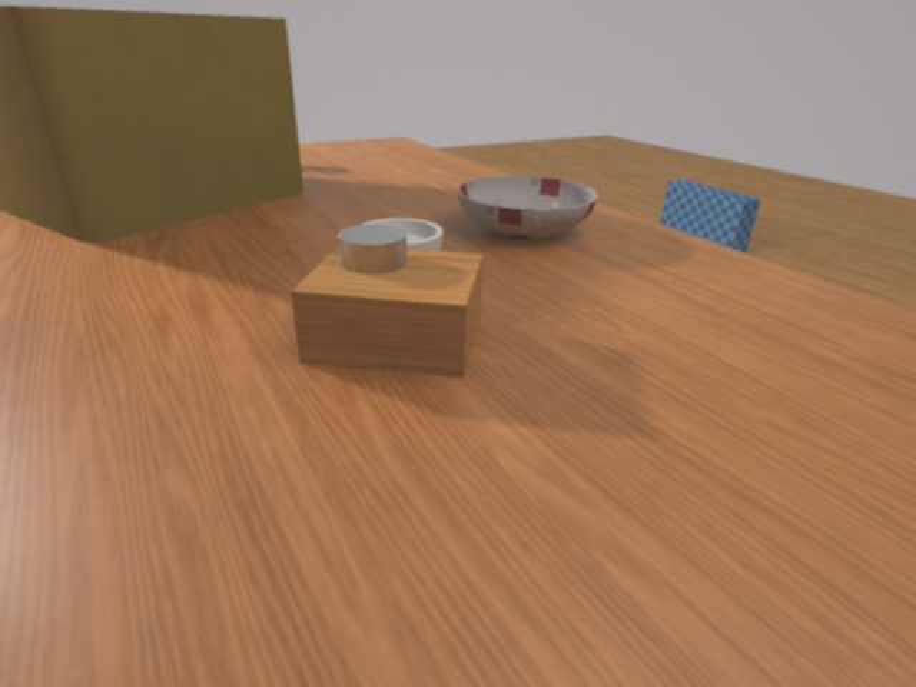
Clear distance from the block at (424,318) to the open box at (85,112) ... 24.4 cm
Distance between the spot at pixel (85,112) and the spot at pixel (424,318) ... 34.5 cm
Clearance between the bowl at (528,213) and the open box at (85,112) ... 19.8 cm
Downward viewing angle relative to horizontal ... 28°
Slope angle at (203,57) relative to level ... 90°
